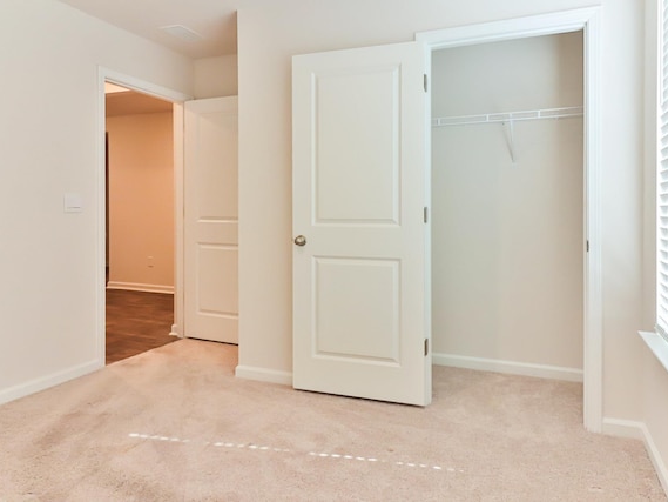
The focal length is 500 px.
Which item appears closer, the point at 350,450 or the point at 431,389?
the point at 350,450

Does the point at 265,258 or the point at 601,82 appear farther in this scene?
the point at 265,258

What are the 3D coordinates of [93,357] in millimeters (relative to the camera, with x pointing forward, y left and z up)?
(3420, 1660, -736)

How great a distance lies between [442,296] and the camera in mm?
3564

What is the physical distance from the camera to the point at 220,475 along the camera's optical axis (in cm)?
201

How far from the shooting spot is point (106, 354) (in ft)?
12.5

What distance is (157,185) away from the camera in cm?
680

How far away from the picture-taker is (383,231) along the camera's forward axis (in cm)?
279

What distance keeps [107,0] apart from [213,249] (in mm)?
1948

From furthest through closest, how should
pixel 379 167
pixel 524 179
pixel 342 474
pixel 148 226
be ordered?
pixel 148 226 > pixel 524 179 > pixel 379 167 > pixel 342 474

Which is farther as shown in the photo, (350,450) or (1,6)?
(1,6)

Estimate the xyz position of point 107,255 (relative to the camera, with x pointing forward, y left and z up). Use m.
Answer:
(7.23, 3.31, -0.07)

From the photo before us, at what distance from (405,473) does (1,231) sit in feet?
8.31

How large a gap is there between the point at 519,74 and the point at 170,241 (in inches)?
196

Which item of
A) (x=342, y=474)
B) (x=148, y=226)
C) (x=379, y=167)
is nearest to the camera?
(x=342, y=474)

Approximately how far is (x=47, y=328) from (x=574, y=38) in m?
3.77

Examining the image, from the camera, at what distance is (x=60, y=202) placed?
317 centimetres

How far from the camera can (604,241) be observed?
2398 millimetres

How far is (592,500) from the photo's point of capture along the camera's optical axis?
72.8 inches

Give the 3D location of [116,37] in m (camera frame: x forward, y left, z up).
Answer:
(3.55, 1.55, 1.53)

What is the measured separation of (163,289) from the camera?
22.2 ft

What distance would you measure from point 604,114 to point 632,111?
118 mm

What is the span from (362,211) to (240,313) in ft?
3.63
